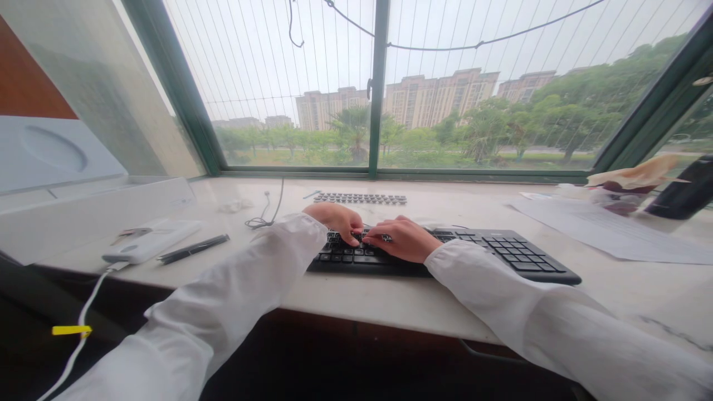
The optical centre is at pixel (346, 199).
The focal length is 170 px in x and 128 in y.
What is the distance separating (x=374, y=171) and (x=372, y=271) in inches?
25.89

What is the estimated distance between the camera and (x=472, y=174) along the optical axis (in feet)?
2.595

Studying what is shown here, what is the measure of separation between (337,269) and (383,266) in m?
0.078

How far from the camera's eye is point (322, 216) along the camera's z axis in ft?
0.874

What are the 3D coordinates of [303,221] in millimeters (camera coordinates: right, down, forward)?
(-62, 42, 248)

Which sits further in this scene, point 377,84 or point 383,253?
point 377,84

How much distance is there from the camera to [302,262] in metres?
0.240

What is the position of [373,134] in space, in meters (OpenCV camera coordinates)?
(0.112, -0.360, 0.717)

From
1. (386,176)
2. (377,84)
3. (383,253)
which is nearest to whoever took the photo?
(383,253)

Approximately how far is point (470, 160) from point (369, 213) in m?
7.215

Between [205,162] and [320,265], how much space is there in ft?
3.813

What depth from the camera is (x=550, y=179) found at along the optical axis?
0.752m

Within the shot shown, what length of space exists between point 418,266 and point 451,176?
705 millimetres

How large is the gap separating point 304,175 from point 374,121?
0.534 m

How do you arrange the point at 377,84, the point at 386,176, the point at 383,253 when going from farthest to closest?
the point at 386,176
the point at 377,84
the point at 383,253

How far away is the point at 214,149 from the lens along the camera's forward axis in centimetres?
98.2

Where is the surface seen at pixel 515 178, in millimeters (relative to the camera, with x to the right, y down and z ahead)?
(767, -124, 781)

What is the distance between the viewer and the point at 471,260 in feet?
0.707

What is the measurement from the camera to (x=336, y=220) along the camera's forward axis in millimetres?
293

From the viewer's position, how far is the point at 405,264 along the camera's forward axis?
292 mm

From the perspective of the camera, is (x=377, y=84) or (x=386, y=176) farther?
(x=386, y=176)

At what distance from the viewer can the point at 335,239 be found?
35.3cm
